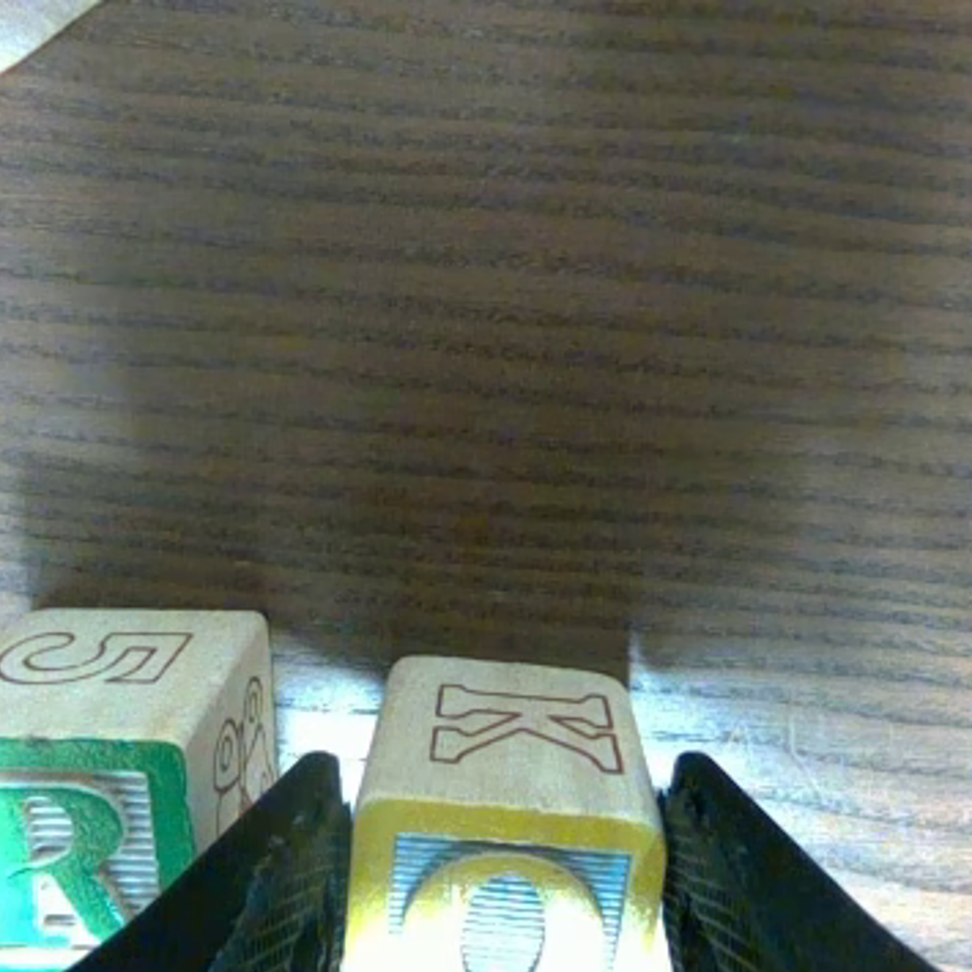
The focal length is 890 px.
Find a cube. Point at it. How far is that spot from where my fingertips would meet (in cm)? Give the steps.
Where the fingertips would meet: at (486, 809), depth: about 9.5 cm
Cube: at (507, 830), depth: about 7.9 cm
Forward = object depth - fingertip depth = 7.9 - 9.5 = -1.6 cm
Right of the fingertips: about 0.2 cm
Down from the fingertips: about -0.4 cm
Straight-line distance = sqrt(forward^2 + right^2 + down^2) = sqrt((-1.6)^2 + 0.2^2 + (-0.4)^2) = 1.7 cm
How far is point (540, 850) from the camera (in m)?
0.079
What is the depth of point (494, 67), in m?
0.093
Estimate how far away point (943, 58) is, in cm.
9.3
